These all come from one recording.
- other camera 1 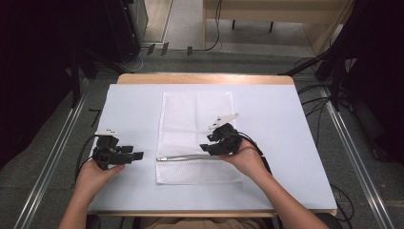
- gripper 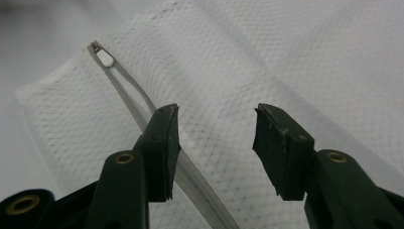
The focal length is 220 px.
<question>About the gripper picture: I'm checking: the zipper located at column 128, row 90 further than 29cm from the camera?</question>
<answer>No.</answer>
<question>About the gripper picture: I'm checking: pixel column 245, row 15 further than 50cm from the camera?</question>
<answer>No.</answer>
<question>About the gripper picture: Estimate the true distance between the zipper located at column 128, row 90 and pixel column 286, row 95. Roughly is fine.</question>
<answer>14cm.</answer>
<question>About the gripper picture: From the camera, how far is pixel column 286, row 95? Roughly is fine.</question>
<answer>18cm.</answer>
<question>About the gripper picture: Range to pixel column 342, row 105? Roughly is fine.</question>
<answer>17cm.</answer>
